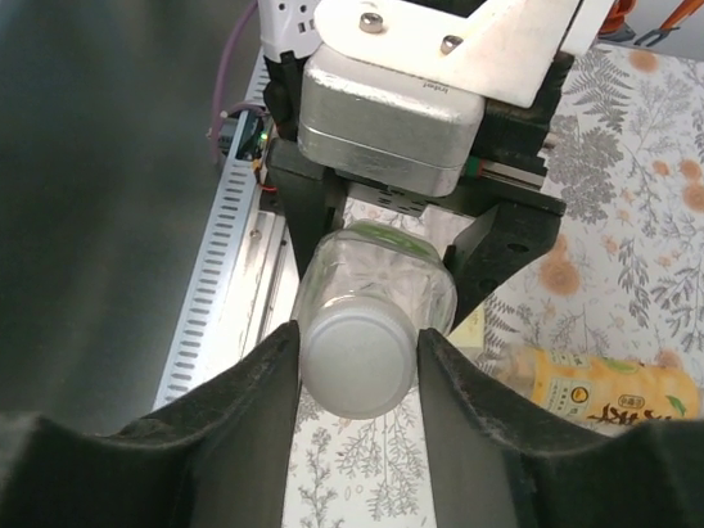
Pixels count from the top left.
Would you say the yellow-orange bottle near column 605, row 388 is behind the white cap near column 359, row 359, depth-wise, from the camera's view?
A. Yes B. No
A
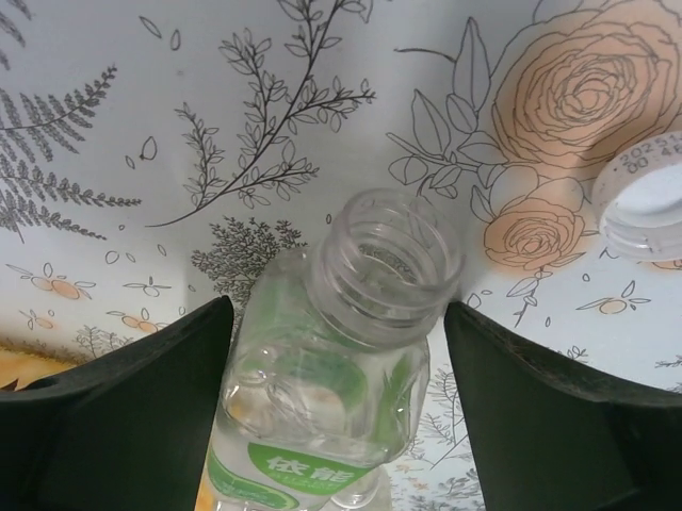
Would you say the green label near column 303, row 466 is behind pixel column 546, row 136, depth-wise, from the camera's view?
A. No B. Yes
B
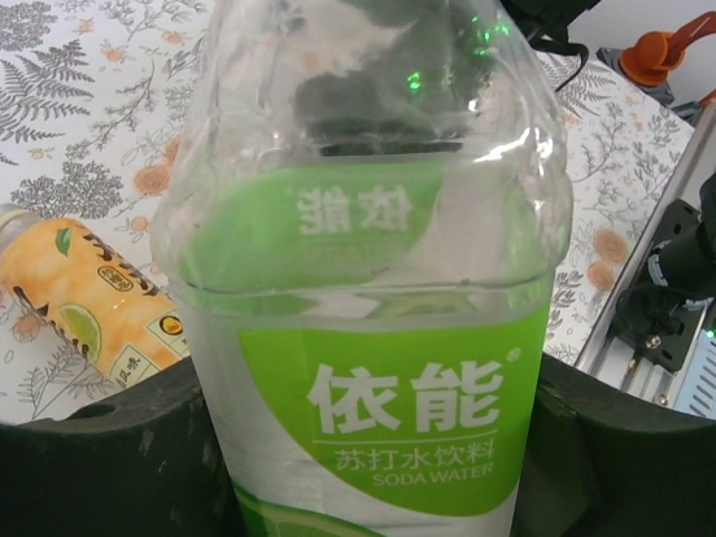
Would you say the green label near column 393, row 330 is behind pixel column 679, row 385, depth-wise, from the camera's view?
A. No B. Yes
A
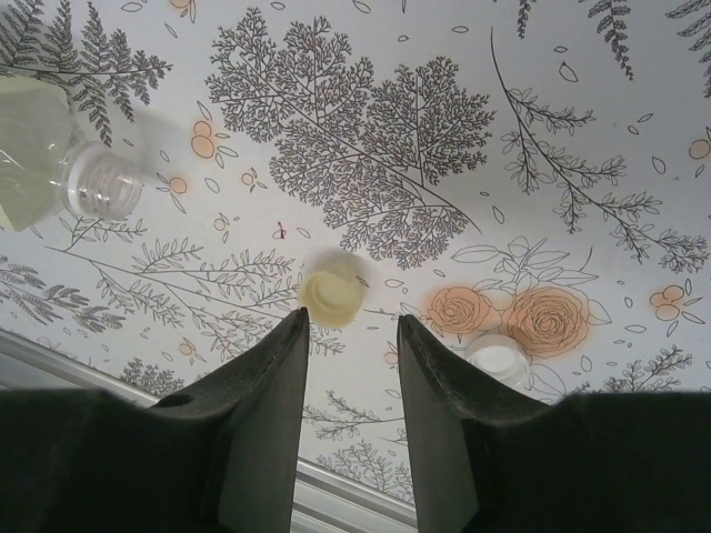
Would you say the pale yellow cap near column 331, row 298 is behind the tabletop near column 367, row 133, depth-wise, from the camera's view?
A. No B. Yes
B
